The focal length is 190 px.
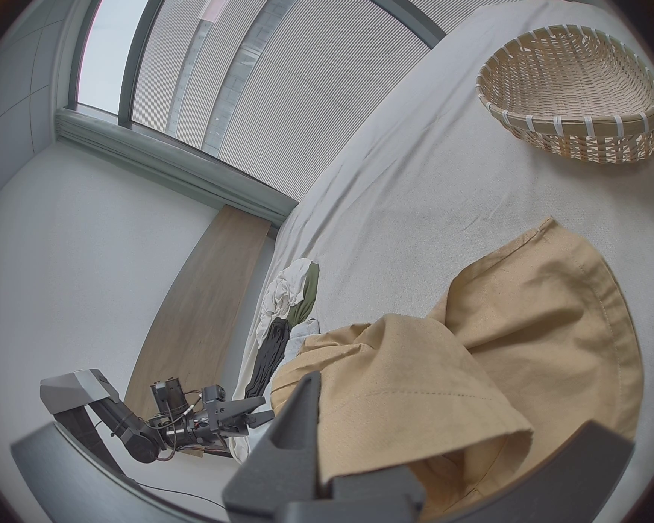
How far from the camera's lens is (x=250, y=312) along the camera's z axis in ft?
3.434

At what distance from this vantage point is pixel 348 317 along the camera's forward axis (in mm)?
360

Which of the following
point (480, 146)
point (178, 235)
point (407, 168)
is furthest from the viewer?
point (178, 235)

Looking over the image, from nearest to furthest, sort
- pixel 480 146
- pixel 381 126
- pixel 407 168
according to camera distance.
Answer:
pixel 480 146 < pixel 407 168 < pixel 381 126

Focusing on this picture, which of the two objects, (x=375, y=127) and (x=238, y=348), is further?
(x=238, y=348)

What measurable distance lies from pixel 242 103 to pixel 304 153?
51.5cm

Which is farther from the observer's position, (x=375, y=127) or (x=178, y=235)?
(x=178, y=235)

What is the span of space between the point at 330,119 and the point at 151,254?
1.323 meters

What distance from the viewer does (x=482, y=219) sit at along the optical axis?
0.671 ft

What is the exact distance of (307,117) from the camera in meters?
1.019

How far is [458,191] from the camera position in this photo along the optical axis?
0.830ft

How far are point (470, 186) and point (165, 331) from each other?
45.75 inches

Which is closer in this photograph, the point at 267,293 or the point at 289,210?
the point at 267,293

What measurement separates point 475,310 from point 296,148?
51.72 inches

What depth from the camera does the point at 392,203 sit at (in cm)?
38.8

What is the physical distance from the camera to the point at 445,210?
0.264m

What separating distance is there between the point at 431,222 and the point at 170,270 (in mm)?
1242

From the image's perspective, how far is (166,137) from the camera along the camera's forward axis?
1038 millimetres

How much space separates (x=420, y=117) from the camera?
424mm

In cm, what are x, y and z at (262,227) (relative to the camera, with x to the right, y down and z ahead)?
(-48.0, -25.6, 140.7)

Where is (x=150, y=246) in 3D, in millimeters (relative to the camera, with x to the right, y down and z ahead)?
(-1051, -101, 908)

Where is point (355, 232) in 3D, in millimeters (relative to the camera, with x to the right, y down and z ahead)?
(70, -71, 471)

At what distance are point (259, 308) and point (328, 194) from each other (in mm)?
647
